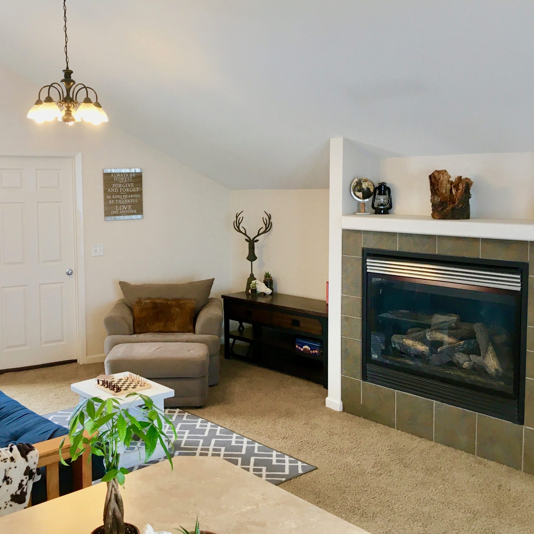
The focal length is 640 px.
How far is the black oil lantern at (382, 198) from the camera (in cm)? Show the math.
Edges: (382, 182), (382, 214)
Actual size ≈ 22.4 cm
Size in the image = 214 − 182 = 32 px
Distance = focal length × actual size / size in the image = 640 × 22.4 / 32 = 448.0 cm
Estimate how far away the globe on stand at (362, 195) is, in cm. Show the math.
Edges: (362, 177), (361, 214)
Actual size ≈ 25.5 cm
Size in the image = √((362 − 361)² + (214 − 177)²) = 37 px
Distance = focal length × actual size / size in the image = 640 × 25.5 / 37 = 441.1 cm
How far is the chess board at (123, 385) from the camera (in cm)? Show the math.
Edges: (96, 386), (149, 381)
Actual size ≈ 33.3 cm
Size in the image = √((149 − 96)² + (386 − 381)²) = 53 px
Distance = focal length × actual size / size in the image = 640 × 33.3 / 53 = 402.1 cm
